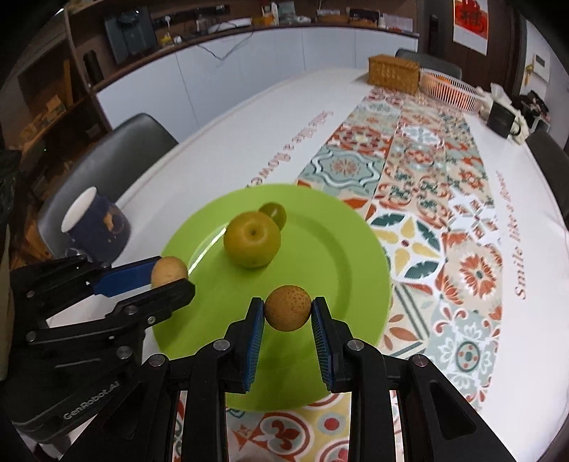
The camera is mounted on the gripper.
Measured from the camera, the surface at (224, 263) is 21cm away.
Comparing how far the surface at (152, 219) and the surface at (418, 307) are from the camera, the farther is the surface at (152, 219).
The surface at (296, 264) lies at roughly 20cm from the camera.
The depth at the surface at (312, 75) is 60cm.
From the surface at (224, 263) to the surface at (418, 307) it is 19cm.
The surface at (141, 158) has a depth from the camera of 36cm.
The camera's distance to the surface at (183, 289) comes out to 12cm.
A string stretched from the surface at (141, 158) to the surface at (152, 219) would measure 21cm.
